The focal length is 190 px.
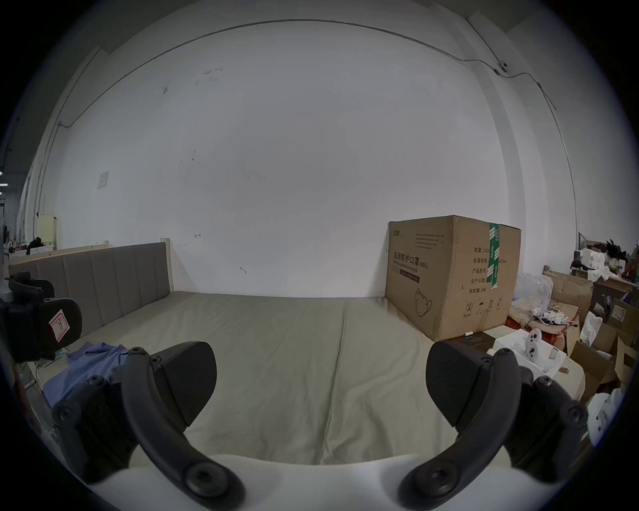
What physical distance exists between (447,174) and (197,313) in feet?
6.055

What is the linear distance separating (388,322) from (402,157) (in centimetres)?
105.3

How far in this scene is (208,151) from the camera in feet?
3.363

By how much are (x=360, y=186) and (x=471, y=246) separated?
74.8 centimetres

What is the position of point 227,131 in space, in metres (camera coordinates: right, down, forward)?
(-0.635, -0.857, 1.015)

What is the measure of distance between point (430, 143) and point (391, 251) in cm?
88.0

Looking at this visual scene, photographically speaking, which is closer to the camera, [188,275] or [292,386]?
[292,386]

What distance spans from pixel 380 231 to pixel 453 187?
72.1cm

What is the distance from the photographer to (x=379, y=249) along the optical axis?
3.866ft

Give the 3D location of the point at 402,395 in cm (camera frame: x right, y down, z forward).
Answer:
(21.5, 36.1, 37.0)

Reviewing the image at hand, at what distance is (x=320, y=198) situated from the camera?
1.117 m

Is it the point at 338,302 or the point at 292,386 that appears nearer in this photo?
the point at 292,386

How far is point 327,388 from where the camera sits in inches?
16.40

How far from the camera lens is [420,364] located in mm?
490

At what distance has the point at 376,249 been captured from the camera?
1.178 meters

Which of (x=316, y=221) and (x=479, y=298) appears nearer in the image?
(x=479, y=298)

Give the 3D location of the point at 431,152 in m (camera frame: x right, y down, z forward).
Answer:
(0.817, -0.754, 1.095)

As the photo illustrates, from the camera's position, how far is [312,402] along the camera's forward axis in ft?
1.208

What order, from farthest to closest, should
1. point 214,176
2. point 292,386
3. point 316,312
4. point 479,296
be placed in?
point 214,176, point 316,312, point 479,296, point 292,386

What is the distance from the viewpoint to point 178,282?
3.657 ft

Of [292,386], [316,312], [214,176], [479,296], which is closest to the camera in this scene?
[292,386]

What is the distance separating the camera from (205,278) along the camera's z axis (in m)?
1.128

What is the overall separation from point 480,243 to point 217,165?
1501mm
